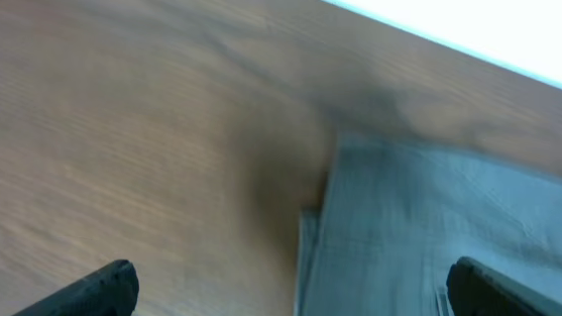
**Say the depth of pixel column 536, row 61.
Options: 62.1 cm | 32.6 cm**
32.6 cm

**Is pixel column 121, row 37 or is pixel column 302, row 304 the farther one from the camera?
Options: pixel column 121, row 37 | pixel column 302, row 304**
pixel column 121, row 37

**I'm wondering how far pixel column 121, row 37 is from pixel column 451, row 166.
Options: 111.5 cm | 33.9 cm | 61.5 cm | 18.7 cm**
33.9 cm

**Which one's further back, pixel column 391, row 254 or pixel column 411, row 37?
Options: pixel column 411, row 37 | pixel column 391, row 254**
pixel column 411, row 37

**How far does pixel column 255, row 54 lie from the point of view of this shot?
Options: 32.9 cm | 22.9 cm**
32.9 cm

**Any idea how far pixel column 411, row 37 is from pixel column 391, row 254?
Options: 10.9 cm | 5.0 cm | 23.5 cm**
23.5 cm

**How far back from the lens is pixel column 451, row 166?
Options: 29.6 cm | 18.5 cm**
29.6 cm

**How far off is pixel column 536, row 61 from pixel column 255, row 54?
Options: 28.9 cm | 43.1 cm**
28.9 cm

